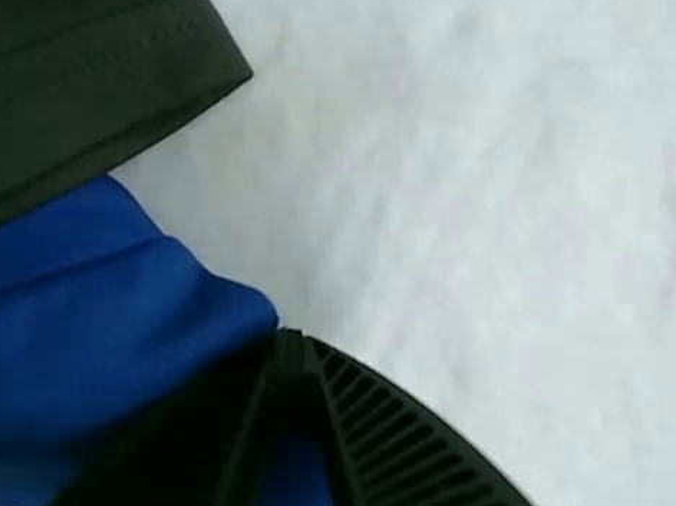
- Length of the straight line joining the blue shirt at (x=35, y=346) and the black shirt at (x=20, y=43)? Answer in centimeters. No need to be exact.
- 5 cm
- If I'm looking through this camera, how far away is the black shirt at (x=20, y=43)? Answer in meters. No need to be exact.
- 0.10 m
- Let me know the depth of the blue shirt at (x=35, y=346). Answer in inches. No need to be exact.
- 4 in
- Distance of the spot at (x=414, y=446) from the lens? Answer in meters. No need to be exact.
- 0.10 m
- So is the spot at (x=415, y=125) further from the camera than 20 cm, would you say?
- no
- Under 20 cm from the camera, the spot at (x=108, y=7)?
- yes
